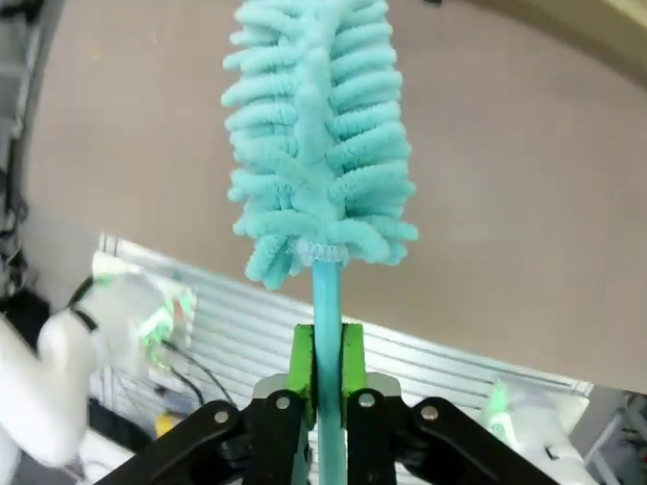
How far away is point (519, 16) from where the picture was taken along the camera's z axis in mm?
373

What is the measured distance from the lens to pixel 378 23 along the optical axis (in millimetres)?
111

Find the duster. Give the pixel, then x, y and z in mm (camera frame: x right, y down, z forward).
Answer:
(318, 127), at (-2, -33, 106)

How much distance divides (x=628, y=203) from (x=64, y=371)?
2.641 feet

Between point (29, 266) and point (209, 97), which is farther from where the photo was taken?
point (29, 266)

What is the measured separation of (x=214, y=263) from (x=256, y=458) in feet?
1.436

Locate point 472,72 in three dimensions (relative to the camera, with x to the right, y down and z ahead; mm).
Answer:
(180, -206, 401)

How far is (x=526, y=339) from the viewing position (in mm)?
454

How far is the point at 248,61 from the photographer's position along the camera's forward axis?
115 millimetres

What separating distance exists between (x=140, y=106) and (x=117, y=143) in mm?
66

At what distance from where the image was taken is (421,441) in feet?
0.284

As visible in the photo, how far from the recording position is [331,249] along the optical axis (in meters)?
0.114

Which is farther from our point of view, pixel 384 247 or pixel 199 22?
pixel 199 22

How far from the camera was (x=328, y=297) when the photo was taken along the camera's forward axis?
122 mm

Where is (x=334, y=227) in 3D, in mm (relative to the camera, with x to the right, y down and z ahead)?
(3, -4, 111)

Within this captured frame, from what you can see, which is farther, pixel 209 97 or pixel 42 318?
pixel 42 318

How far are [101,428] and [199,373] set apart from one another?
1.185ft

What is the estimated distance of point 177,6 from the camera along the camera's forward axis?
1.423 ft
